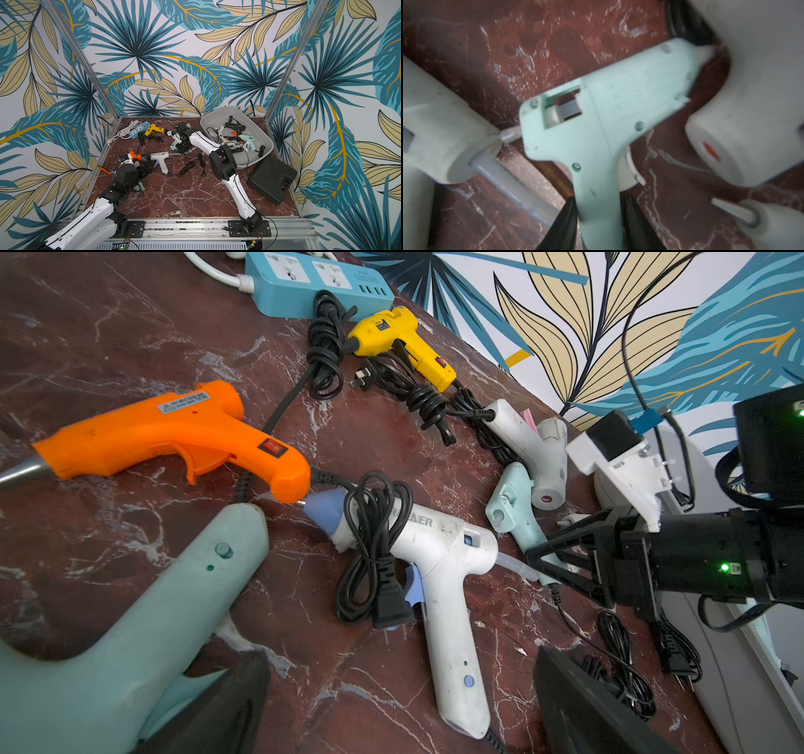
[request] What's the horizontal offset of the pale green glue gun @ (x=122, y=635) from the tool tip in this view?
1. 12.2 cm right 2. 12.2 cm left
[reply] 2
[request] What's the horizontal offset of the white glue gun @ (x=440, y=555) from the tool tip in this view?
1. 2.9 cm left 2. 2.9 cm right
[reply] 2
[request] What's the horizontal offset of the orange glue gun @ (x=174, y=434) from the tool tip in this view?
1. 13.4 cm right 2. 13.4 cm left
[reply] 2
